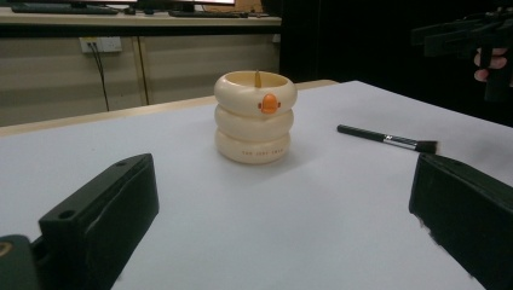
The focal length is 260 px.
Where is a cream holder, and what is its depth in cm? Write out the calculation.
Location: (254, 116)
Edge pixels: (255, 71), (255, 163)
Apparent size = 163 - 71 = 92 px
Real size ≈ 11.0 cm
Distance from the camera = focal length * real size / apparent size = 260 * 11.0 / 92 = 31.1 cm
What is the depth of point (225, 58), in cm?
168.2
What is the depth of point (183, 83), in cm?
159.4
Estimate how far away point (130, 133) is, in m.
0.39
